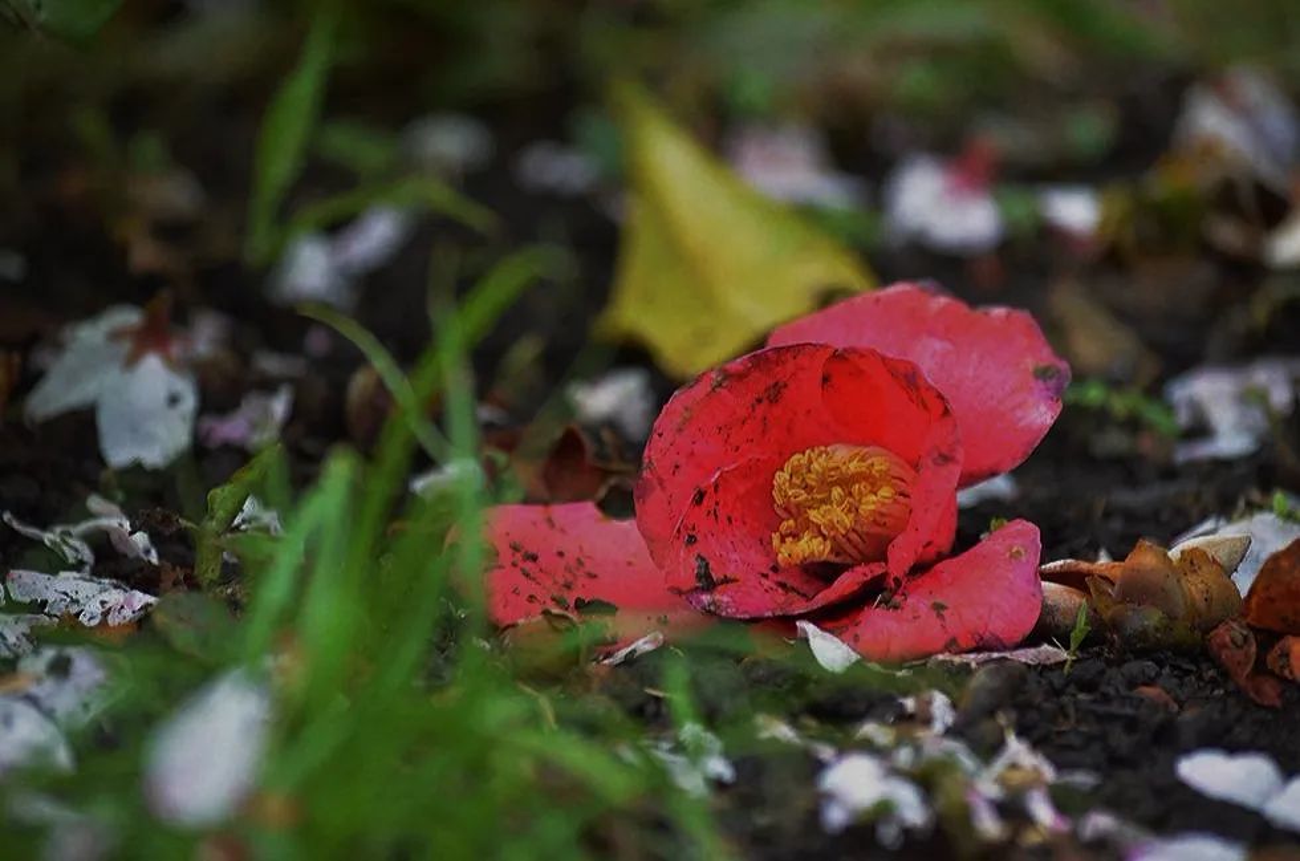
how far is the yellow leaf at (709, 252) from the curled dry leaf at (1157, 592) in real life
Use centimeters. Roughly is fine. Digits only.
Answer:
17
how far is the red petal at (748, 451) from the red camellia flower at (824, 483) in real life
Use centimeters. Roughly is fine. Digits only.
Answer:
1
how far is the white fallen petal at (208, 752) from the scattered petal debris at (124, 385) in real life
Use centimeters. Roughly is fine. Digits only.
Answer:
14
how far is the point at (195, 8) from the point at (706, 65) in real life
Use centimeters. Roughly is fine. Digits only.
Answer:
12
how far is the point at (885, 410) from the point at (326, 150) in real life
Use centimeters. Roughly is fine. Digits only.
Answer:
25
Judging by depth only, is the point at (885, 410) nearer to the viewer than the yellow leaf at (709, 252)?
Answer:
Yes.
